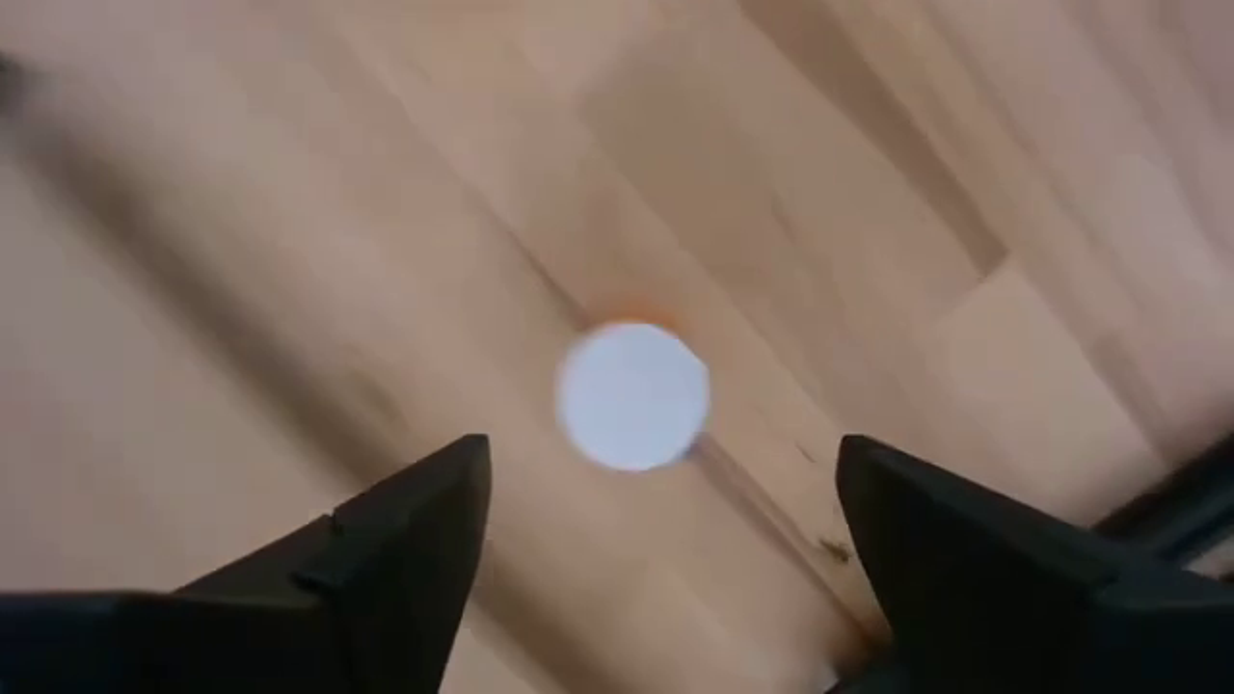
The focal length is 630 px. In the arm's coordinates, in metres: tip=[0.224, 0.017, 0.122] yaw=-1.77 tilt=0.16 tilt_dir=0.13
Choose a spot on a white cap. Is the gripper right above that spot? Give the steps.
White cap: pixel (631, 376)
Spot straight below the gripper: (661, 362)
Error right in the image ≈ -0.009 m
Error up in the image ≈ -0.005 m
Image right, in the arm's axes = (cos(yaw), sin(yaw)) = (cos(-1.77), sin(-1.77)) = (-0.198, -0.980)
Image up, in the arm's axes = (-sin(yaw), cos(yaw)) = (0.980, -0.198)
Move = error right * image right + error up * image up = -0.009 * (-0.198, -0.980) + (-0.005) * (0.980, -0.198) = (-0.003, 0.010) m
New position = tip + move = (0.224, 0.017) + (-0.003, 0.010) = (0.221, 0.027) m
Length of the move = sqrt((-0.003)^2 + 0.010^2) = 0.010 m
Lined up (within 0.02 m)? 0.010 < 0.02, so yes
